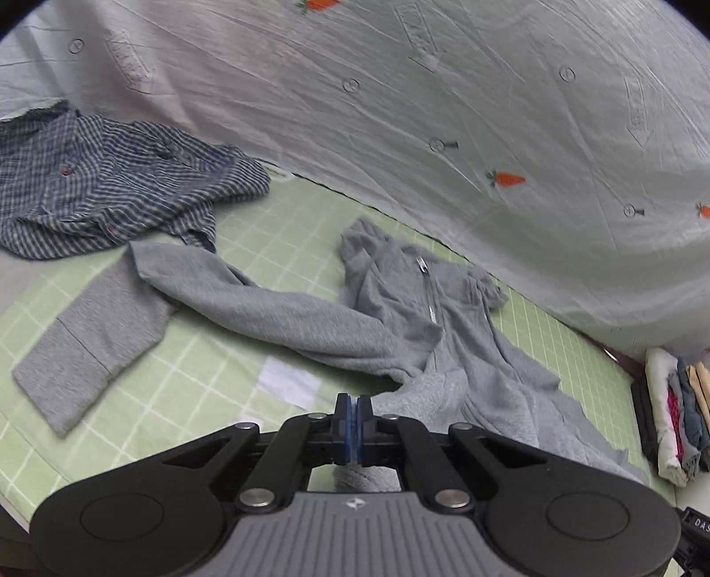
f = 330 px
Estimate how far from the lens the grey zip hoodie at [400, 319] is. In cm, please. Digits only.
39.6

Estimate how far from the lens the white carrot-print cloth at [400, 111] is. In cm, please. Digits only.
48.8

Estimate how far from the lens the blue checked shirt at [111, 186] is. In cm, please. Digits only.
31.6

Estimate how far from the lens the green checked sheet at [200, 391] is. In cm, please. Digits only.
26.7

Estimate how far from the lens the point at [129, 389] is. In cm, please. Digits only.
23.7

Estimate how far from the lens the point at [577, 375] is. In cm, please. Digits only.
55.4

